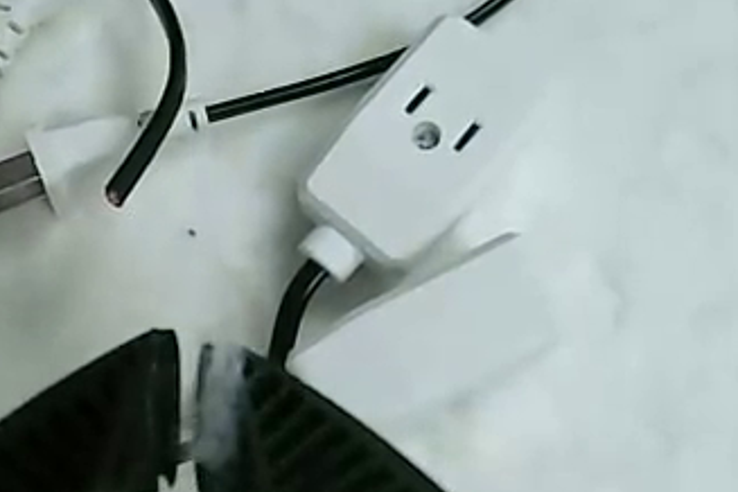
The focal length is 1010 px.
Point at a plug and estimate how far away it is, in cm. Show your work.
Position in the image: (425, 141)
Edge pixels: (327, 270), (502, 40)
Size in pixels = sqrt((502 - 327)^2 + (270 - 40)^2) = 289 px
Physical size ≈ 6.0 cm
Distance = focal length * physical size / size in pixels = 1010 * 6.0 / 289 = 21.0 cm
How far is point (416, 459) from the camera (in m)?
0.198
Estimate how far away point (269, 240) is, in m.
0.219
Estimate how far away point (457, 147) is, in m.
0.202
